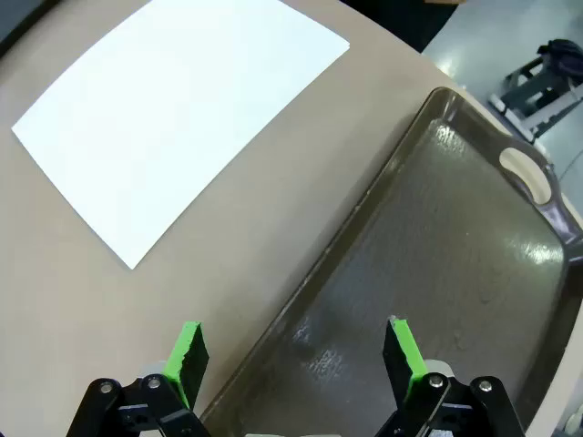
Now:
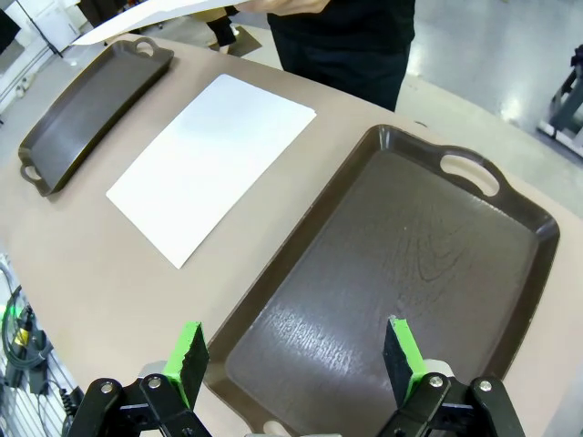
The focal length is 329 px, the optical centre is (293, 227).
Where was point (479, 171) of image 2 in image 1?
[535, 174]
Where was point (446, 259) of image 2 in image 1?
[502, 277]
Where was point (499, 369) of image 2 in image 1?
[535, 396]
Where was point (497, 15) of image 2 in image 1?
out of view
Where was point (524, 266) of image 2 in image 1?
[558, 286]
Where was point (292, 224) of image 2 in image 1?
[325, 210]
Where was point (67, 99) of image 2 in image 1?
out of view
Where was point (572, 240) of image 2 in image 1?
out of view
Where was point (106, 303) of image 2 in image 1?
[18, 319]
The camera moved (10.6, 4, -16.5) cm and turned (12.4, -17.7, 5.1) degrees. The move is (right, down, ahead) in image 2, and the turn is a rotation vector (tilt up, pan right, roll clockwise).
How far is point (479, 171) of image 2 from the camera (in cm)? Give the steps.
In image 1: (535, 174)
Lens distortion: too large to triangulate
Depth by eye ≈ 37.3 cm
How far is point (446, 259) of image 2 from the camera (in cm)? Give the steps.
In image 1: (502, 277)
Lens distortion: too large to triangulate
Depth by eye ≈ 35.0 cm
